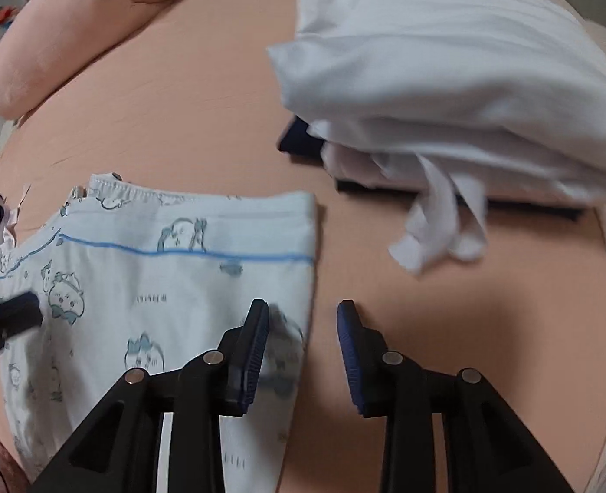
Let me know the depth of the spot at <307, 390>.
Answer: 0.094 m
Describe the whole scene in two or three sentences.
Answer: A pale cloth printed with cartoon faces and crossed by a blue line lies on a peach-coloured fabric surface. To its upper right is a stack of folded fabric, mostly white with a dark layer underneath and a loose pale strip hanging from it. Black gripper fingers reach in from the bottom.
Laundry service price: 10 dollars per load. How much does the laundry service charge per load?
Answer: 10 dollars
Depth order question: does the spot at <254, 31> come after the spot at <308, 412> going away from the camera? Reply YES or NO.
Answer: YES
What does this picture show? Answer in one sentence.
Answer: It shows a black gripper over folded cloth items resting on a peach-coloured fabric surface.
distance from the dark navy garment at pixel <301, 138> to the spot at <518, 357>?
Answer: 0.145 m
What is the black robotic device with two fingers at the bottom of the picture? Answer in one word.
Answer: Gripper
